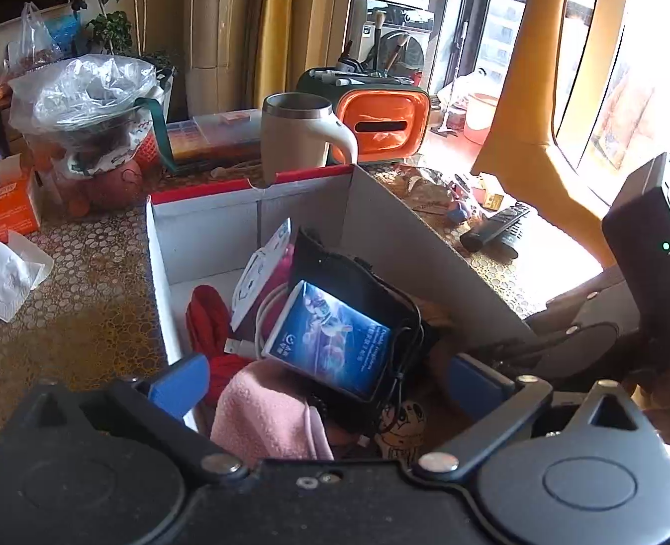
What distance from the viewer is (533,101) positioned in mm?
760

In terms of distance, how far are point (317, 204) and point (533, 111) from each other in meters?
0.74

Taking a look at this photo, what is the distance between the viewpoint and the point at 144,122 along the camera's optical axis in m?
0.39

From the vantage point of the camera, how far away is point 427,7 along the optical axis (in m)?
1.68

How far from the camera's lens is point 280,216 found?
35.4 cm

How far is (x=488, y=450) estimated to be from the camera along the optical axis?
0.208 ft

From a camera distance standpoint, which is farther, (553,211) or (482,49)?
(482,49)

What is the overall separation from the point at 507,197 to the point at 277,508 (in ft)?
2.03

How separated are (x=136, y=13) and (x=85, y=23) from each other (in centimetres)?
27.1

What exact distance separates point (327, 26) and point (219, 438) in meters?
1.67

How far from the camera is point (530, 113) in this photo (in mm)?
779

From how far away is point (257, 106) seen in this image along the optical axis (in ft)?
4.95

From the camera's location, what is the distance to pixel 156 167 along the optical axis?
46.6 cm

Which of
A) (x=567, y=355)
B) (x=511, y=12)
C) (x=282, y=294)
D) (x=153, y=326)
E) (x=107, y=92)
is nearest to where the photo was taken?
(x=567, y=355)

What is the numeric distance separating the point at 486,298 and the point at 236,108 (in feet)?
5.46

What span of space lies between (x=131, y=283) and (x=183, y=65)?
61.58 inches

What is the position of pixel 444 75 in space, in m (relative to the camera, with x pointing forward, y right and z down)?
(2.303, 0.789, -1.406)

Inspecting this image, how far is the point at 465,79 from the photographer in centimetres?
231.0

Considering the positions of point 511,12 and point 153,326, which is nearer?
point 153,326

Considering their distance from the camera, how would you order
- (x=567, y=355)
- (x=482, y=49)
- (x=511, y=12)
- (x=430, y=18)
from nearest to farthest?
(x=567, y=355) < (x=430, y=18) < (x=511, y=12) < (x=482, y=49)

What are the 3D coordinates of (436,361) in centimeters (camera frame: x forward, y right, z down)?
(25.9, 7.5, 6.5)

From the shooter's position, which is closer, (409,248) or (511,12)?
(409,248)

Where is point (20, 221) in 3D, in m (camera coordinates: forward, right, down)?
(0.353, -0.413, -0.066)
